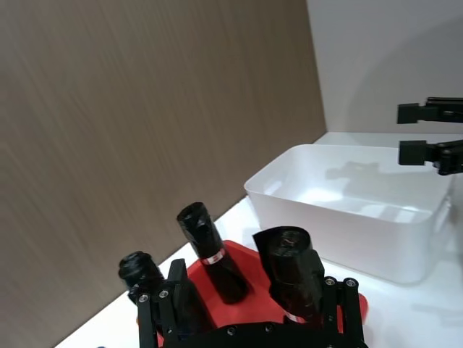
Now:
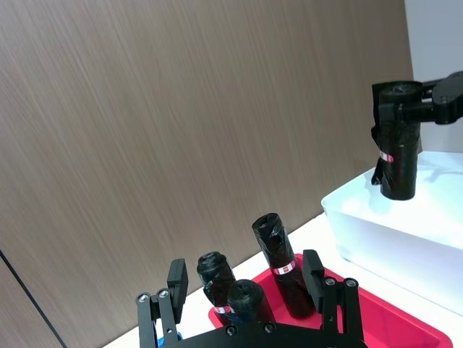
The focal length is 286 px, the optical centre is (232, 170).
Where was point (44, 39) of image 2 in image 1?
out of view
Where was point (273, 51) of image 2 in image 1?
[185, 30]
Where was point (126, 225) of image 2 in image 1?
[23, 235]
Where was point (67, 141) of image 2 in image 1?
out of view
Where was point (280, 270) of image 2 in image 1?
[209, 260]
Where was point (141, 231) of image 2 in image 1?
[44, 240]
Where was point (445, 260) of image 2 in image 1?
[358, 227]
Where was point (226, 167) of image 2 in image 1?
[143, 157]
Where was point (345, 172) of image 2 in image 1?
[263, 154]
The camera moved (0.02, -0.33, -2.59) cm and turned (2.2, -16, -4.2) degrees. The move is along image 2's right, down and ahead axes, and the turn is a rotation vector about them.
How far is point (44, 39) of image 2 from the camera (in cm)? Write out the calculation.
In image 1: out of view, so can't triangulate
Estimated depth ≈ 42.8 cm
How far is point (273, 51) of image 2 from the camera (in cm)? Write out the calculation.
In image 1: (185, 30)
Lens distortion: small
With the camera's turn undone = (185, 30) rotated by (-2.2, 16, 4.2) degrees = (275, 44)
Disparity in y = 44 - 51 = -7 px, too small to triangulate
Estimated depth ≈ 58.9 cm
